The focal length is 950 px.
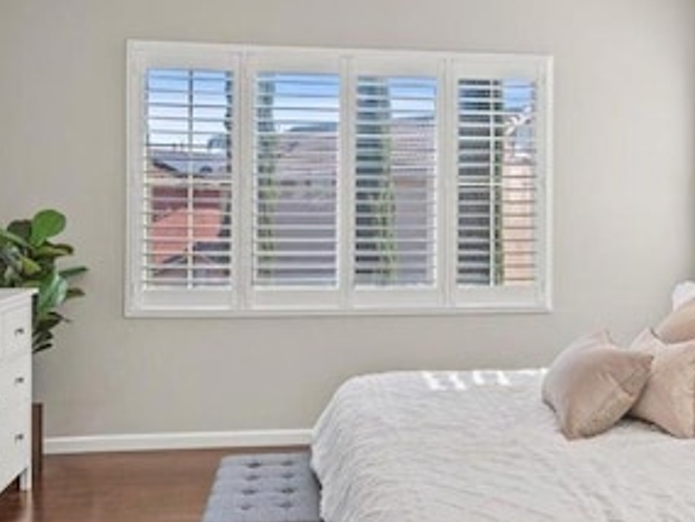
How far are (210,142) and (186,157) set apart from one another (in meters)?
0.16

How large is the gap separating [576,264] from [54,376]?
3.14 m

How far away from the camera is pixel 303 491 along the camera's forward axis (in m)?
3.08

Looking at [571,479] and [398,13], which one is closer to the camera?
[571,479]

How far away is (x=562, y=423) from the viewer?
2.93 m

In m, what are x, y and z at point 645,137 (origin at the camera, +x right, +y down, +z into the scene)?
(1.84, -0.76, 5.80)

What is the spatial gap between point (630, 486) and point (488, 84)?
3.80m

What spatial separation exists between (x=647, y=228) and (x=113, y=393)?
335 centimetres

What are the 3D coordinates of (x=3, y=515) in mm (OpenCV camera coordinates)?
(-1537, 1149, 4324)

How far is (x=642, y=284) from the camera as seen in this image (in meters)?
5.81

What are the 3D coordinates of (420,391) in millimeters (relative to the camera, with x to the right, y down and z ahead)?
(279, 495, 3556)

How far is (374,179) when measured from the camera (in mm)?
5626

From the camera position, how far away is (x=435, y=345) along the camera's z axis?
18.6 ft

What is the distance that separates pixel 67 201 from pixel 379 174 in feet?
5.80

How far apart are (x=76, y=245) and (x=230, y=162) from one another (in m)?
0.98

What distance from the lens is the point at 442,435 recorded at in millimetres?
2846

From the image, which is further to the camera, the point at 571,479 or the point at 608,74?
the point at 608,74

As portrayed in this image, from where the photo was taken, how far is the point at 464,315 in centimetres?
570

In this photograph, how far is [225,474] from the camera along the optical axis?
3.29 m

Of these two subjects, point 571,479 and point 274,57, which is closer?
point 571,479

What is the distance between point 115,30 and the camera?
5.51 meters
